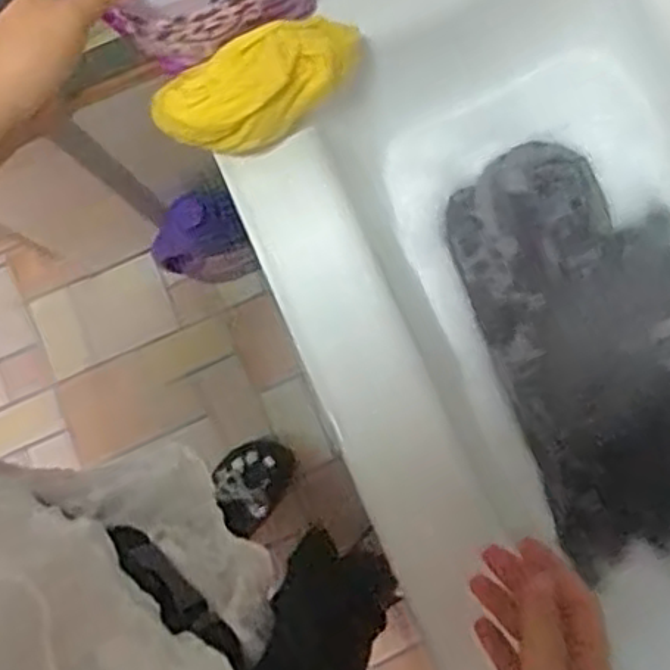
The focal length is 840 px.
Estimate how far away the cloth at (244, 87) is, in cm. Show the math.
Endpoints: (176, 141), (355, 27)
Physical span ≈ 15.2 cm
Span in the image = √((355 - 176)² + (141 - 27)²) = 212 px
Depth = focal length · physical span / span in the image = 840 · 15.2 / 212 = 60.2 cm
